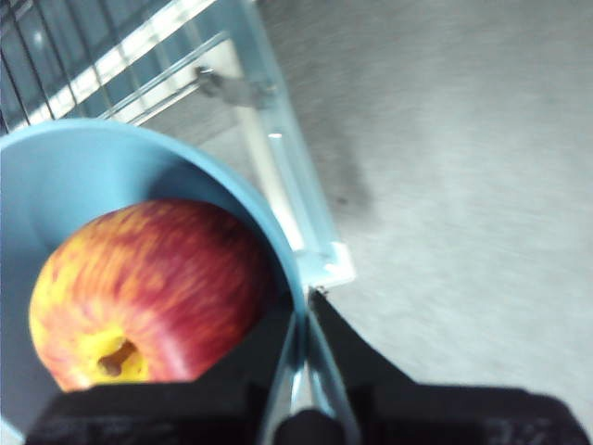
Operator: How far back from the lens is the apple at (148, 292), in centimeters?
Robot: The apple at (148, 292) is at a depth of 11.0 cm.
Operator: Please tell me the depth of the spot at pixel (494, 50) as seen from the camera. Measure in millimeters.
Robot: The estimated depth of the spot at pixel (494, 50) from the camera is 213 mm.
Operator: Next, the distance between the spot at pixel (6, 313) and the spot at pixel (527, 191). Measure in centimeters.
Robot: Going straight from the spot at pixel (6, 313) to the spot at pixel (527, 191) covers 23.5 cm.
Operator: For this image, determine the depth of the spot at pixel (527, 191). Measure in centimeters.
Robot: The depth of the spot at pixel (527, 191) is 21.7 cm.
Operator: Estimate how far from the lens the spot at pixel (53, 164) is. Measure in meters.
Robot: In camera coordinates, the spot at pixel (53, 164) has a depth of 0.136 m.
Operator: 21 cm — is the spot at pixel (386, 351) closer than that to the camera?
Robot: No
